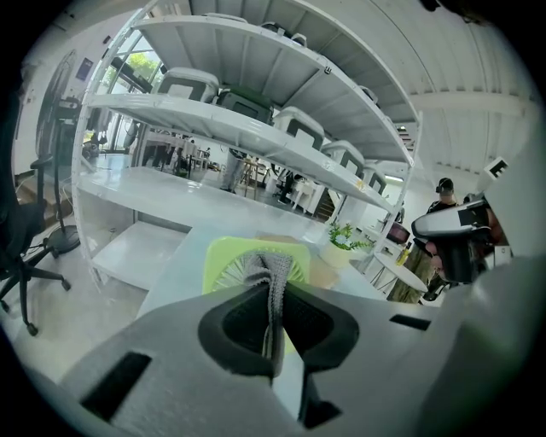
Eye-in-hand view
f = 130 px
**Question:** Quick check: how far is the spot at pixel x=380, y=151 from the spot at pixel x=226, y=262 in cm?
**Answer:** ~135.1 cm

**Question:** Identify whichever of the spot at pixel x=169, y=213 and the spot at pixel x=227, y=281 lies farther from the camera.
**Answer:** The spot at pixel x=169, y=213

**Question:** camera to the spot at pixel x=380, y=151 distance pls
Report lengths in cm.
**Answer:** ~83.7 cm

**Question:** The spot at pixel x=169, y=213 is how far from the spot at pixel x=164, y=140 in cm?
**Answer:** ~177.1 cm

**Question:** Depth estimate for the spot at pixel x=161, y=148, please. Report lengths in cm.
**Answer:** ~204.4 cm

